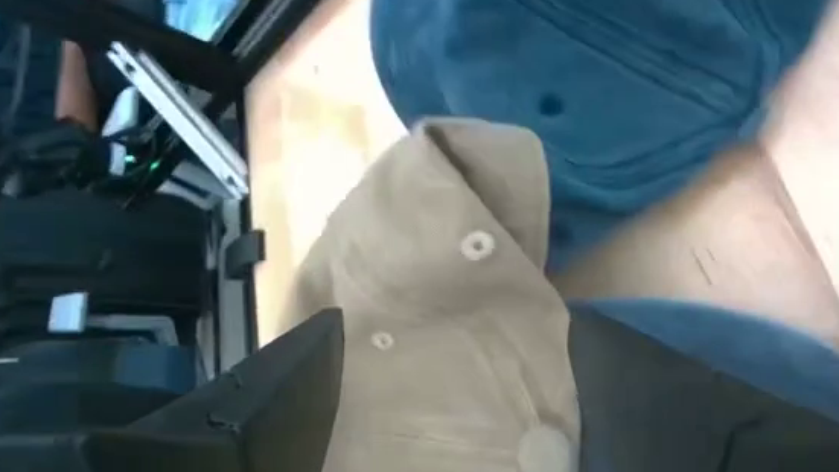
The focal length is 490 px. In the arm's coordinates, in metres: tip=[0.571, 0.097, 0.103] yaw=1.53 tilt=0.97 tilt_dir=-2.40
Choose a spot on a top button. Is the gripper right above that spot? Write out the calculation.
Top button: at (477, 247)
Going straight down, the gripper lands at: (557, 338)
Offset right in the image ≈ -0.006 m
Offset up in the image ≈ 0.023 m
Image right, in the arm's axes = (cos(yaw), sin(yaw)) = (cos(1.53), sin(1.53)) = (0.041, 0.999)
Image up, in the arm's axes = (-sin(yaw), cos(yaw)) = (-0.999, 0.041)
Move = offset right × image right + offset up × image up = -0.006 × (0.041, 0.999) + 0.023 × (-0.999, 0.041) = (-0.023, -0.005) m
New position = tip + move = (0.571, 0.097) + (-0.023, -0.005) = (0.548, 0.092) m
Distance to move = √((-0.023)² + (-0.005)²) = 0.024 m
Lined up (within 0.02 m)? 0.024 ≥ 0.02, so no
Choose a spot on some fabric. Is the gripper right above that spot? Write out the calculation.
Fabric: at (457, 425)
Going straight down, the gripper lands at: (557, 338)
Offset right in the image ≈ -0.038 m
Offset up in the image ≈ -0.026 m
Image right, in the arm's axes = (cos(yaw), sin(yaw)) = (cos(1.53), sin(1.53)) = (0.041, 0.999)
Image up, in the arm's axes = (-sin(yaw), cos(yaw)) = (-0.999, 0.041)
Move = offset right × image right + offset up × image up = -0.038 × (0.041, 0.999) + (-0.026) × (-0.999, 0.041) = (0.024, -0.039) m
New position = tip + move = (0.571, 0.097) + (0.024, -0.039) = (0.595, 0.058) m
Distance to move = √(0.024² + (-0.039)²) = 0.046 m
Lined up (within 0.02 m)? 0.046 ≥ 0.02, so no
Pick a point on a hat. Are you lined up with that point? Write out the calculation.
Hat: at (620, 58)
Going straight down, the gripper lands at: (557, 338)
Offset right in the image ≈ 0.014 m
Offset up in the image ≈ 0.100 m
Image right, in the arm's axes = (cos(yaw), sin(yaw)) = (cos(1.53), sin(1.53)) = (0.041, 0.999)
Image up, in the arm's axes = (-sin(yaw), cos(yaw)) = (-0.999, 0.041)
Move = offset right × image right + offset up × image up = 0.014 × (0.041, 0.999) + 0.100 × (-0.999, 0.041) = (-0.099, 0.018) m
New position = tip + move = (0.571, 0.097) + (-0.099, 0.018) = (0.472, 0.115) m
Distance to move = √((-0.099)² + 0.018²) = 0.101 m
Lined up (within 0.02 m)? 0.101 ≥ 0.02, so no
